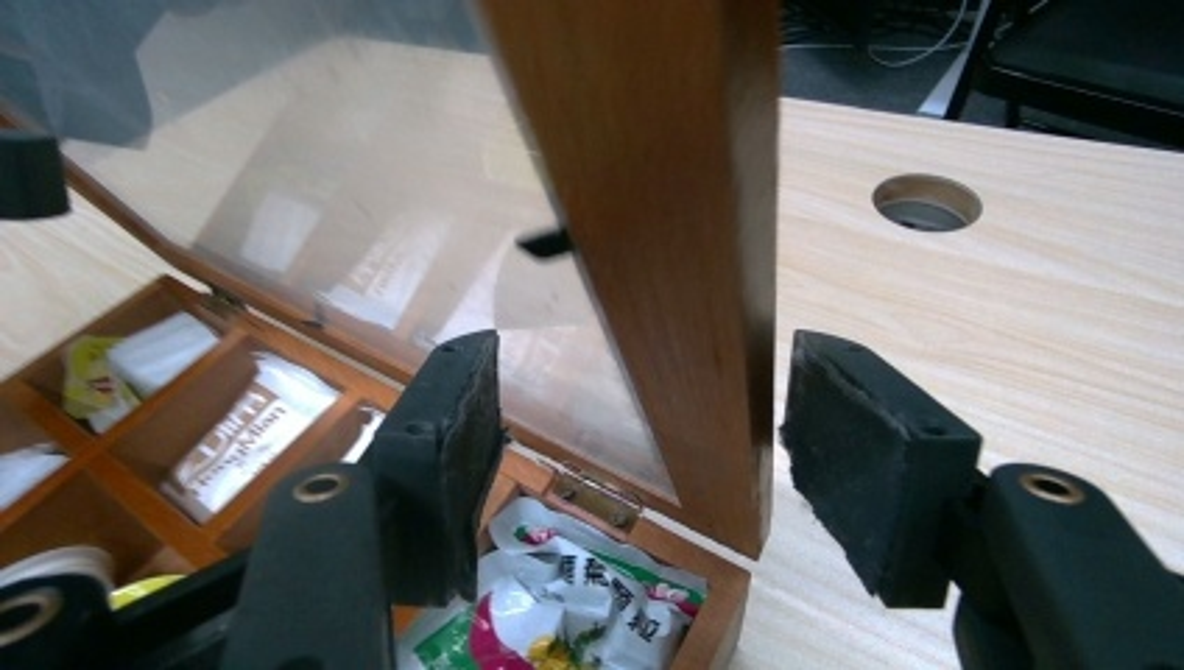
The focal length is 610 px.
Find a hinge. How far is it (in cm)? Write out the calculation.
Location: (601, 501)
Edges: (555, 477), (637, 518)
Apparent size = sqrt((637 - 555)^2 + (518 - 477)^2) = 92 px
Real size: about 2.5 cm
Distance from the camera = focal length * real size / apparent size = 610 * 2.5 / 92 = 16.6 cm
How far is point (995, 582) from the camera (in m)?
0.061
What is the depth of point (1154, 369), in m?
0.222
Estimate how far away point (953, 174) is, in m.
0.316
